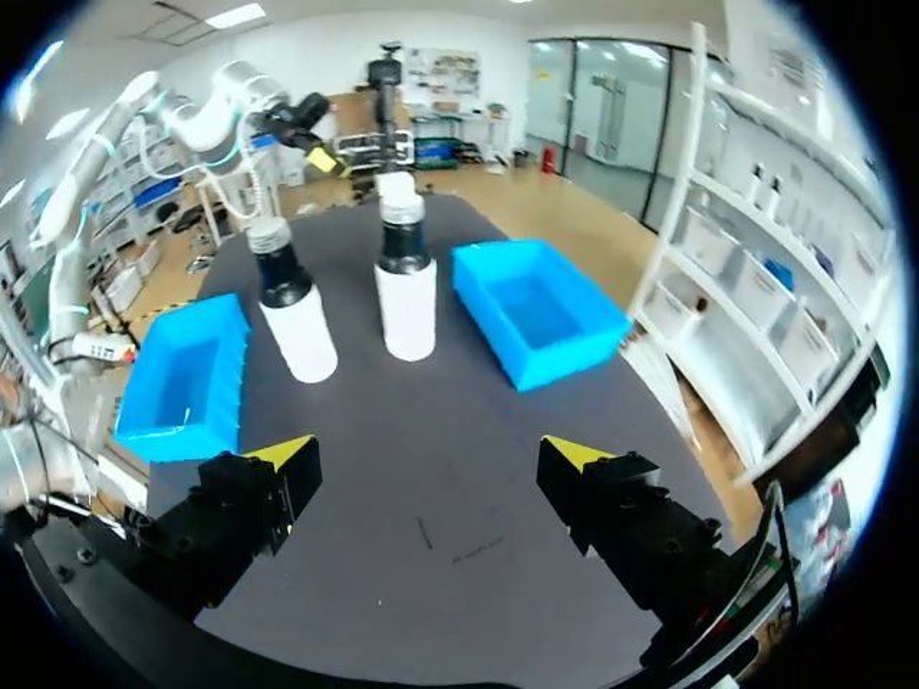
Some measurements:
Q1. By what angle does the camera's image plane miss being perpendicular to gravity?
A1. 43 deg

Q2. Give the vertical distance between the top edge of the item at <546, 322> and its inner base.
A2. 68 mm

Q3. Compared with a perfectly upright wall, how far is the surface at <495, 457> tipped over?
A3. 90 deg

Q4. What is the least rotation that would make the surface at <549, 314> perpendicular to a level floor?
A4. 88 deg

